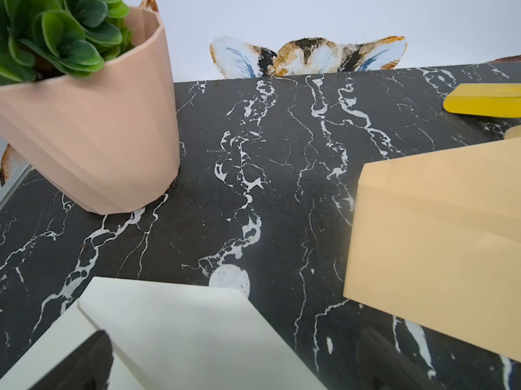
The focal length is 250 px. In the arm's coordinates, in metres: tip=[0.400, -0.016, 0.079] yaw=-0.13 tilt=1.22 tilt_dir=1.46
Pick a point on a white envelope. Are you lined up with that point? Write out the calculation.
White envelope: at (207, 371)
Spot straight below the gripper: (242, 381)
Gap right in the picture ≈ -0.021 m
Gap up in the picture ≈ 0.004 m
Picture right, in the arm's axes = (cos(yaw), sin(yaw)) = (cos(-0.13), sin(-0.13)) = (0.992, -0.130)
Picture up, in the arm's axes = (-sin(yaw), cos(yaw)) = (0.130, 0.992)
Move = gap right * picture right + gap up * picture up = -0.021 * (0.992, -0.130) + 0.004 * (0.130, 0.992) = (-0.020, 0.007) m
Target = tip + move = (0.400, -0.016) + (-0.020, 0.007) = (0.380, -0.009) m
Length of the move = sqrt((-0.020)^2 + 0.007^2) = 0.021 m
Lined up (within 0.02 m)? 0.021 >= 0.02, so no
